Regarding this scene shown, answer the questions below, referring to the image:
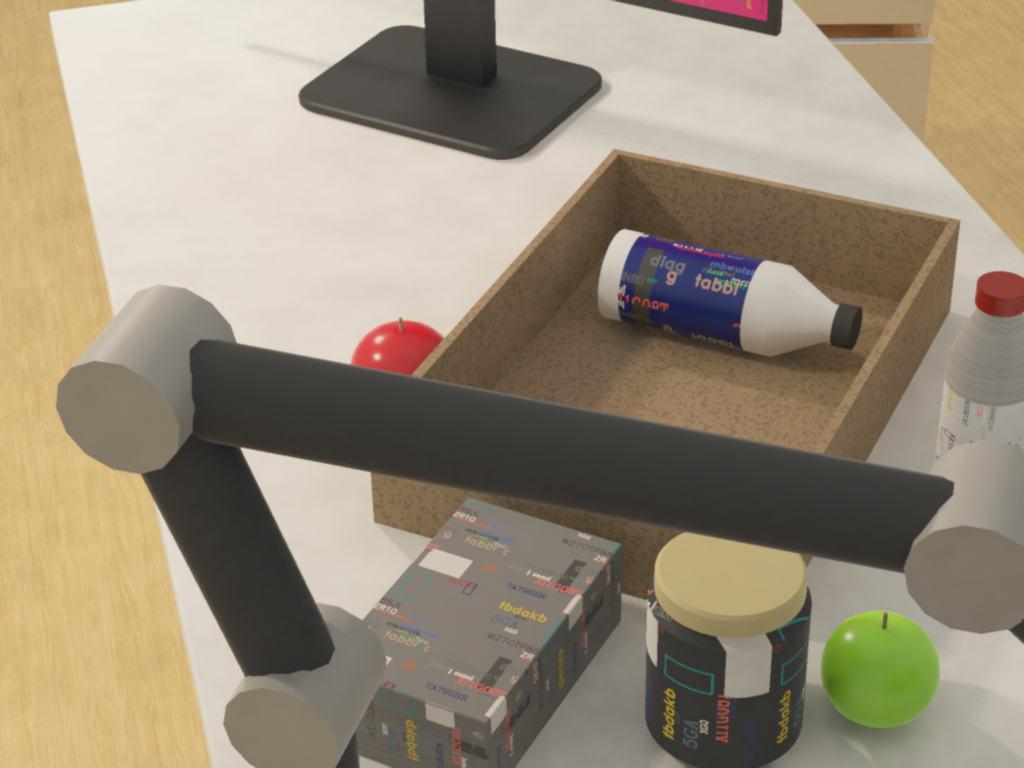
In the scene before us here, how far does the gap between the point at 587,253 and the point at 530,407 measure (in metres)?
0.65

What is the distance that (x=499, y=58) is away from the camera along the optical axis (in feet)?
6.08

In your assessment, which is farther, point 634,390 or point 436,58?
point 436,58

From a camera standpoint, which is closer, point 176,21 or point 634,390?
point 634,390

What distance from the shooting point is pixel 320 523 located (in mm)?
1339

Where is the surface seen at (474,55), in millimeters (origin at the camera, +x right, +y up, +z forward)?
(-31, 274, 1793)

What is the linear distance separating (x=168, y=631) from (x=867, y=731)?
1.46 metres

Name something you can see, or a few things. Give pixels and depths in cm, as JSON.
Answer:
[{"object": "bottle", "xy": [719, 297], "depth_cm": 144.9}, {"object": "jar", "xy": [726, 651], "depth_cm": 110.0}]

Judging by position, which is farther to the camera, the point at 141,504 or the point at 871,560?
the point at 141,504

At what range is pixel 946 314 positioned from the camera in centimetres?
151.7

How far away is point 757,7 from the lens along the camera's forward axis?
5.316ft

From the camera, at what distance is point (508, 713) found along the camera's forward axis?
1.13 metres

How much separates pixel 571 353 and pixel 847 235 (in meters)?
0.22

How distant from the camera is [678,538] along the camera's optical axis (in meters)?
1.15

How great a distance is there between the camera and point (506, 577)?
3.944 ft

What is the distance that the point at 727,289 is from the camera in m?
1.45

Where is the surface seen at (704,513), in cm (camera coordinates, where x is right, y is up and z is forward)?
(8.2, -5.5, 91.2)

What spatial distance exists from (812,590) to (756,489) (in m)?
0.39
